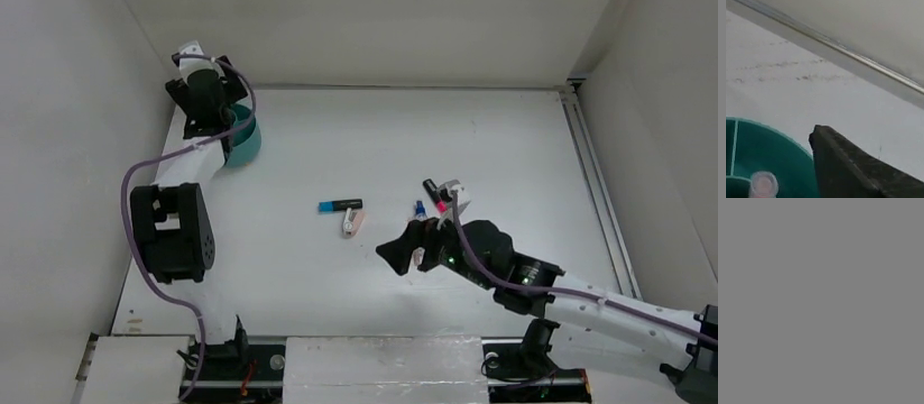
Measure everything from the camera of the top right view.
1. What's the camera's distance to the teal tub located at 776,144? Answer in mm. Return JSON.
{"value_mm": 250}
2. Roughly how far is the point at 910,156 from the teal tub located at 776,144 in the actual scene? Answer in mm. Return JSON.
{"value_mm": 174}
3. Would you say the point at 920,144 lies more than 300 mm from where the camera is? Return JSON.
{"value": true}
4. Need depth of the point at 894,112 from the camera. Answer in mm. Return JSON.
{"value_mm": 398}
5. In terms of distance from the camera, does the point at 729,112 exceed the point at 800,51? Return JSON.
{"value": false}
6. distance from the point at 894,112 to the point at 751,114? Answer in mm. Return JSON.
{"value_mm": 143}
